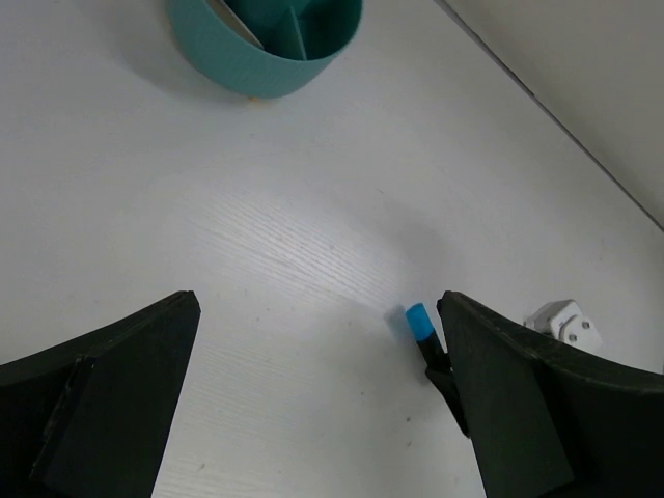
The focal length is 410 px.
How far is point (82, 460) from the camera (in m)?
0.082
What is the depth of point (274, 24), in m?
0.319
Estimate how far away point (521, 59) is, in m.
0.582
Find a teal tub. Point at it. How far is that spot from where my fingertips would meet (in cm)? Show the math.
Where the fingertips would meet: pixel (319, 299), depth ≈ 14.9 cm
Teal tub: pixel (271, 73), depth ≈ 31.8 cm
Ahead = object depth - fingertip depth = 31.8 - 14.9 = 16.9 cm
Right of the fingertips ≈ -4.4 cm
Down from the fingertips ≈ -15.9 cm
Distance = √(ahead² + right² + down²) = √(16.9² + (-4.4)² + (-15.9)²) = 23.6 cm
